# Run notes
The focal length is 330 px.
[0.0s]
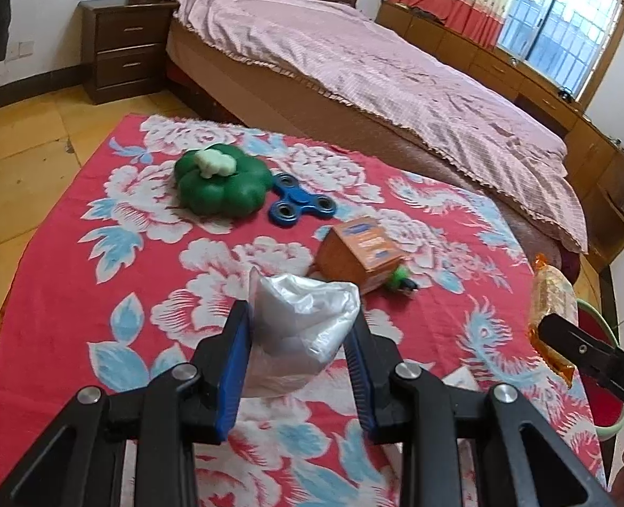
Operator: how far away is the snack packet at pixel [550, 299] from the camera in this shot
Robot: 18.1 centimeters
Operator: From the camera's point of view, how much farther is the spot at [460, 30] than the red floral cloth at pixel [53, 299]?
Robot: 226.1 centimeters
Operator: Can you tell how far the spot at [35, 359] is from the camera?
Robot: 14.6 centimeters
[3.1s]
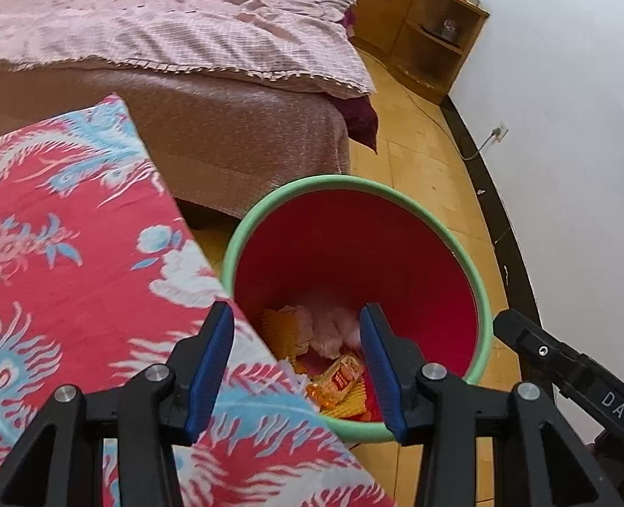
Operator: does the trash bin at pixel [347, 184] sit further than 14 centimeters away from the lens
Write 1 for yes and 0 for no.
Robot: 1
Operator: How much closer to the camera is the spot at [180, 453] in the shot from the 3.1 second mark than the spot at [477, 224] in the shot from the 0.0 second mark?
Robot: 28.1 centimeters
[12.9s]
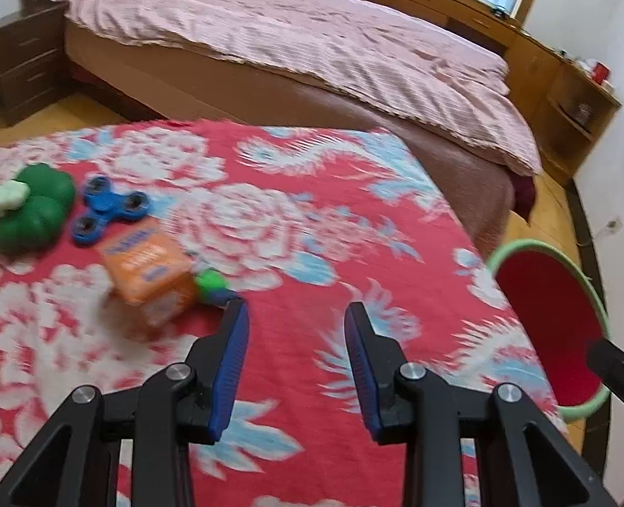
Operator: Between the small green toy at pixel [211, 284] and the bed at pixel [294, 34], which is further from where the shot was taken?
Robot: The bed
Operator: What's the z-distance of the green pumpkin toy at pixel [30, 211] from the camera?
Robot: 18.0 centimeters
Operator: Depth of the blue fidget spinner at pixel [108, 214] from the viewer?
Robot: 22.3 centimeters
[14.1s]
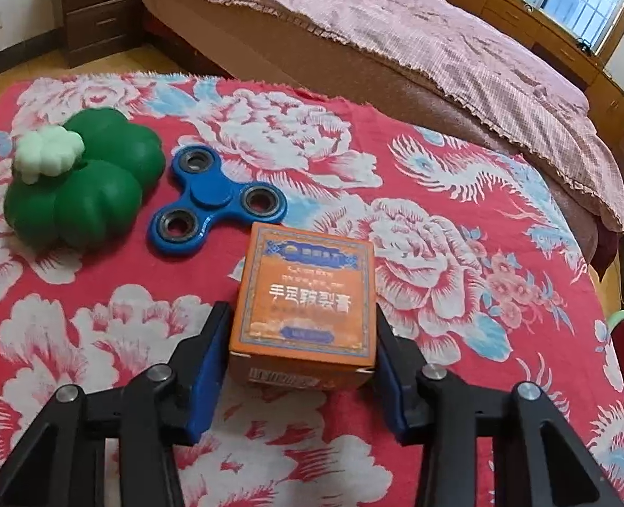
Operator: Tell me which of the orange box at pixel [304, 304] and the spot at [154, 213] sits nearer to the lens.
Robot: The orange box at pixel [304, 304]
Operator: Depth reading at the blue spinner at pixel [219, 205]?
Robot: 15.7 centimeters
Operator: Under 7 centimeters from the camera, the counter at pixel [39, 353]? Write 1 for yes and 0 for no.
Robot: 0
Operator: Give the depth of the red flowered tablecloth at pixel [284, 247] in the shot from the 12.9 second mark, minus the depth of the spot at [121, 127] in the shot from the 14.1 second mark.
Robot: 11.1 centimeters
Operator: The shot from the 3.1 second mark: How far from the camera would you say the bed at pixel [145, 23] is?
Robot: 53.3 centimeters
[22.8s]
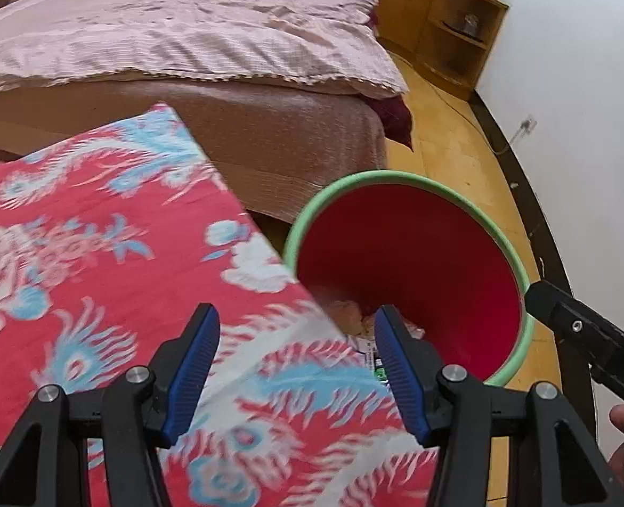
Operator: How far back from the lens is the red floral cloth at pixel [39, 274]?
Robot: 17.9 centimeters
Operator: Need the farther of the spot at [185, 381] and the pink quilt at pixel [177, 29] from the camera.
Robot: The pink quilt at pixel [177, 29]
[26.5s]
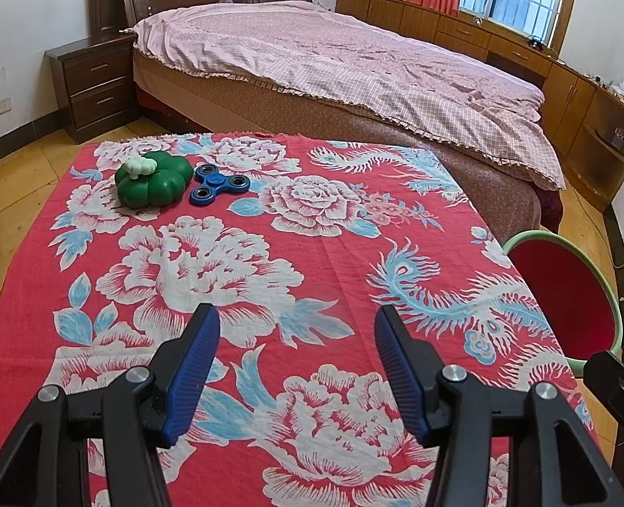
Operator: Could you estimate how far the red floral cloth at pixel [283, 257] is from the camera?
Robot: 30.7 centimeters
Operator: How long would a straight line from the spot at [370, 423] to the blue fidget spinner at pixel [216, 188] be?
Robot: 28.5 centimeters
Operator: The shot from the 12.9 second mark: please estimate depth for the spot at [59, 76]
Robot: 105.5 centimeters
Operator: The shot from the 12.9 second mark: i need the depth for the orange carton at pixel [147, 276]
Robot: 16.2 centimeters
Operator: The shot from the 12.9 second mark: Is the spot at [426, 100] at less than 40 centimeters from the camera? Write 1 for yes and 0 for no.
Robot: 0
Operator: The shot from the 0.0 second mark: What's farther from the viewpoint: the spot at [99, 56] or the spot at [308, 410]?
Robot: The spot at [99, 56]
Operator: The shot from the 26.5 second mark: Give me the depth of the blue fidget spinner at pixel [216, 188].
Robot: 35.4 centimeters
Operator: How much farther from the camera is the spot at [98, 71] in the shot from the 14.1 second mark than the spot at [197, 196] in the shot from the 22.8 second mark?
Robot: 76.9 centimeters
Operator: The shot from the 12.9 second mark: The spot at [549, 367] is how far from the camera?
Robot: 40.7 centimeters
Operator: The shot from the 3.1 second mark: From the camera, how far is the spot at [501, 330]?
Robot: 16.2 centimeters
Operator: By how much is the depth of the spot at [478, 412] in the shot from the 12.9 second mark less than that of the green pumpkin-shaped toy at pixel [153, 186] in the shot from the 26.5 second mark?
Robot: 24.5 centimeters
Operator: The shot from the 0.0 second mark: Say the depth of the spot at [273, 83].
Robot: 100.0 centimeters
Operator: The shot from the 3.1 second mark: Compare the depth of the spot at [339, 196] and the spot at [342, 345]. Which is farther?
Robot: The spot at [342, 345]
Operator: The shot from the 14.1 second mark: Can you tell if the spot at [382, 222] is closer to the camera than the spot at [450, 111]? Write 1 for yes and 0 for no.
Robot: 1
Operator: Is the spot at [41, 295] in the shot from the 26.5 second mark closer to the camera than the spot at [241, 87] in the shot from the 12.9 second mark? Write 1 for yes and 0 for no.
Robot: 1
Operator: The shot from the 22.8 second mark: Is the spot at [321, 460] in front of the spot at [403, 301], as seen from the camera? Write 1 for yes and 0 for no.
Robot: 1
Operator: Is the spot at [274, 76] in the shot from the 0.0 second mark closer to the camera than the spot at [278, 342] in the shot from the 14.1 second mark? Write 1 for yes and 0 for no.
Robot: 0
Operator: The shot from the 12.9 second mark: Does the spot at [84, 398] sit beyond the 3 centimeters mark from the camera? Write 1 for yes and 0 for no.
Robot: 1
